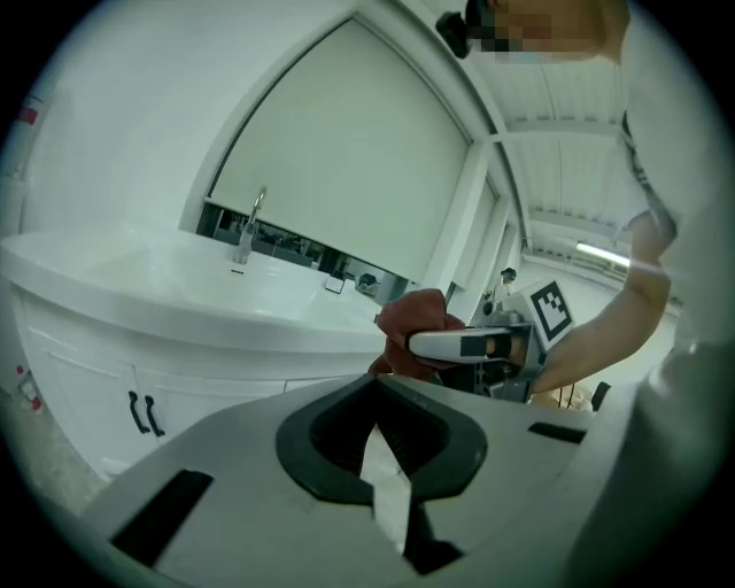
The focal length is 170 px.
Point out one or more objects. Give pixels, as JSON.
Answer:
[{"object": "white sink cabinet", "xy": [207, 402]}]

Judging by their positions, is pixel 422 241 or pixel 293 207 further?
pixel 422 241

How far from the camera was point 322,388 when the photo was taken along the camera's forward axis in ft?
0.275

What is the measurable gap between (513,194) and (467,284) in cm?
149.8

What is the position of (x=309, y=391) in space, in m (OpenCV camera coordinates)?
(-0.032, 0.051, 0.081)

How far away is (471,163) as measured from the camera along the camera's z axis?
1.273 metres

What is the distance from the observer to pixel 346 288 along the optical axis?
2.603 feet

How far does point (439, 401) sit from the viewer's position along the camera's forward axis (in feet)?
0.229

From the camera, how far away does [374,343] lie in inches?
14.80

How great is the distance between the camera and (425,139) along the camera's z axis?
1.010 meters

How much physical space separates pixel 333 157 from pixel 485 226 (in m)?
2.071

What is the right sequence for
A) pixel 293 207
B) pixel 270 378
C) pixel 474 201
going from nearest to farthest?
1. pixel 270 378
2. pixel 293 207
3. pixel 474 201

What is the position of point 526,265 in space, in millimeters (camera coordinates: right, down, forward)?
(3337, -574, 2953)

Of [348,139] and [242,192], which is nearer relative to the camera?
[242,192]

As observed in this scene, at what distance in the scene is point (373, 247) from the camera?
3.516ft

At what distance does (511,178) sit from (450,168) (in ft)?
4.273

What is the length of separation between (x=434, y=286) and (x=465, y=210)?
716 millimetres

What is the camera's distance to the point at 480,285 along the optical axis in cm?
198.3
